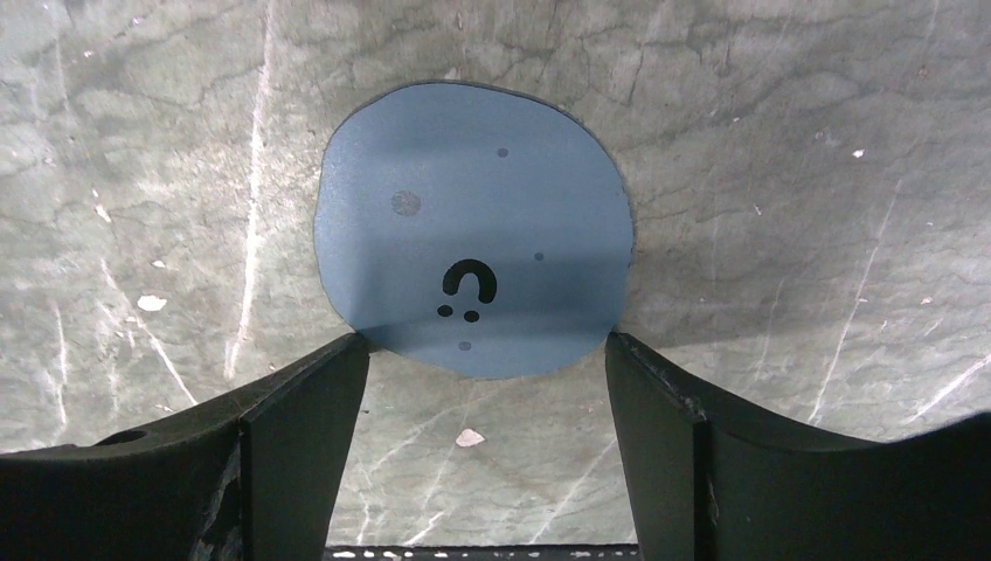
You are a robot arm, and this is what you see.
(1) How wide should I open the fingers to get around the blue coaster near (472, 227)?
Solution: Best guess: 8.1 centimeters.
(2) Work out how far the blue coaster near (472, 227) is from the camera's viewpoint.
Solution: Somewhere near 12.9 centimeters.
